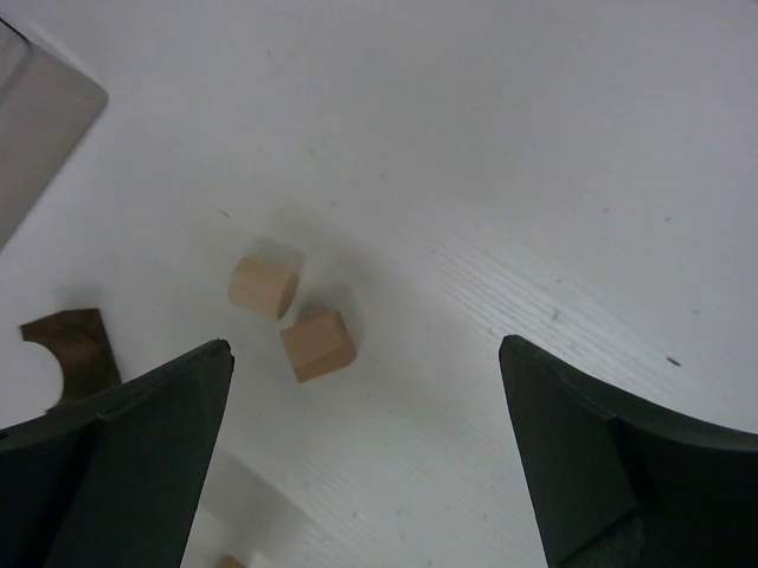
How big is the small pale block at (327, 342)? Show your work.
True span ~ 3.5 cm
Edges: (289, 357), (349, 334)
Span in the image = sqrt((349 - 289)**2 + (357 - 334)**2) = 64 px
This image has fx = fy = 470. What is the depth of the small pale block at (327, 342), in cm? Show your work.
Depth = focal length * true span / span in the image = 470 * 3.5 / 64 = 25.7 cm
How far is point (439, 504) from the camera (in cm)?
27.6
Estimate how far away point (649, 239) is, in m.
0.270
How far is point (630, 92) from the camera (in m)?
0.272
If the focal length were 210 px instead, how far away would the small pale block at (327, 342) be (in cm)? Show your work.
Depth = focal length * true span / span in the image = 210 * 3.5 / 64 = 11.5 cm
